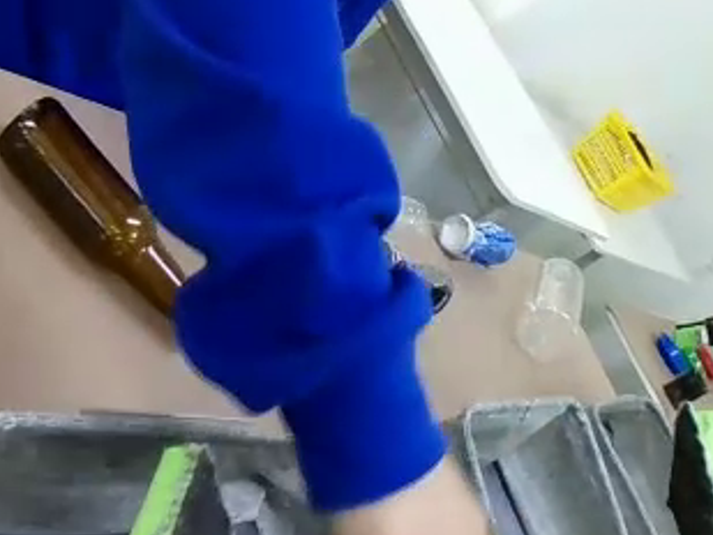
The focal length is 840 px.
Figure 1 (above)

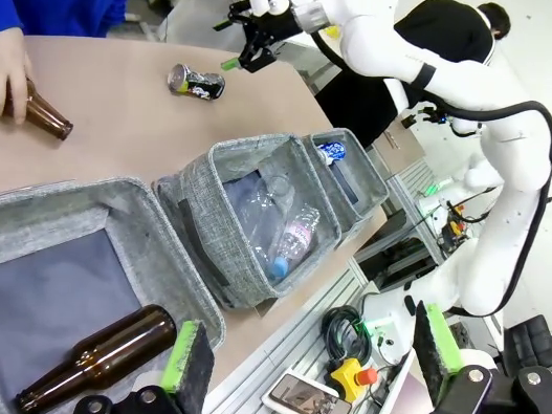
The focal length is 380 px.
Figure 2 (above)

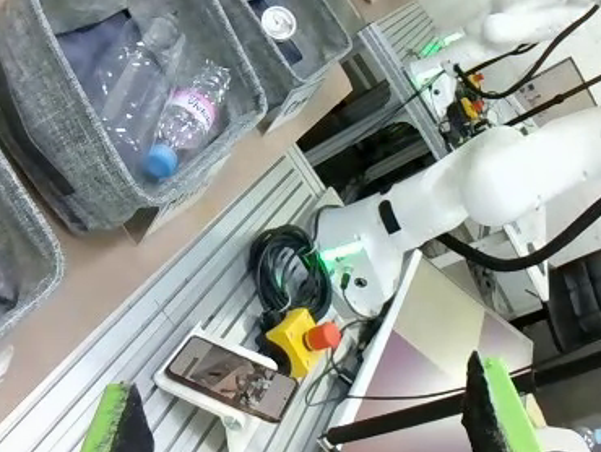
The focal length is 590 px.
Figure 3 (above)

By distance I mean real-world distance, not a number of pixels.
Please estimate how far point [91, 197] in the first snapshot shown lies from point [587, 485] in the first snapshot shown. About 54.1 centimetres.
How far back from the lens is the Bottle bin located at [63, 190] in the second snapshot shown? About 34.6 centimetres.
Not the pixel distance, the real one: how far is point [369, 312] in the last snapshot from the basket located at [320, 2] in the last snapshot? About 55.5 centimetres.
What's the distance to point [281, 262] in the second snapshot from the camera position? About 61.0 centimetres.
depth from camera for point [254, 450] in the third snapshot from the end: About 50.9 centimetres.
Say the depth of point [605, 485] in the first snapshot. About 77.5 centimetres.
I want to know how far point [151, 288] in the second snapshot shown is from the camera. About 44.6 centimetres.
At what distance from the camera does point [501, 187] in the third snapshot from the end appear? About 145.3 centimetres.
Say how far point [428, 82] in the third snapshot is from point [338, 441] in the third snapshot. About 149.6 centimetres.
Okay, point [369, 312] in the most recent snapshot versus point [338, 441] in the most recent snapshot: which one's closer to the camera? Point [338, 441] in the most recent snapshot.
